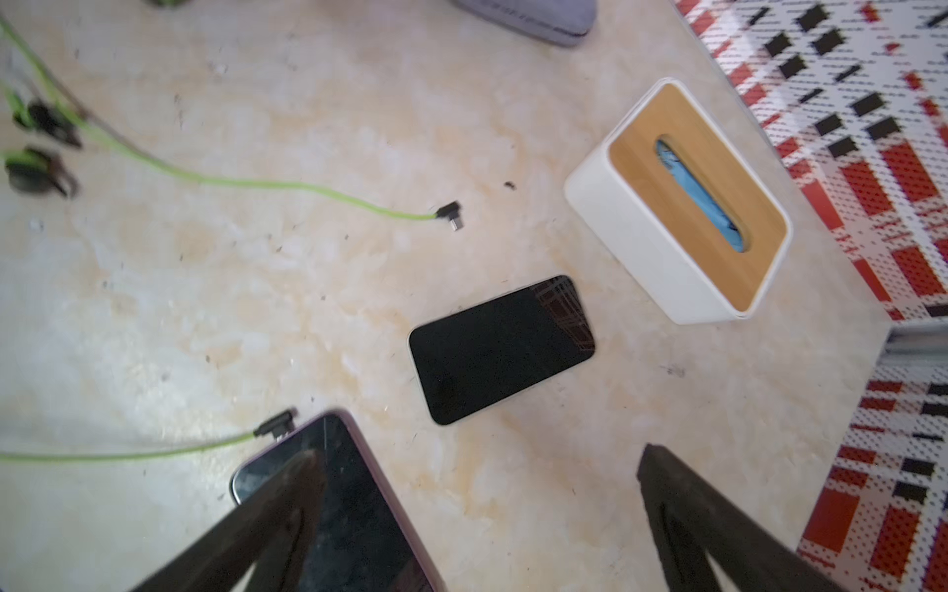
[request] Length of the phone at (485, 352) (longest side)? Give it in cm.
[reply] Probably 15 cm.
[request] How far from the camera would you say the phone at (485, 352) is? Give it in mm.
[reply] Roughly 259 mm.
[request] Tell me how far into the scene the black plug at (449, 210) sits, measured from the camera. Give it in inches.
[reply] The camera is 11 in from the black plug at (449, 210).
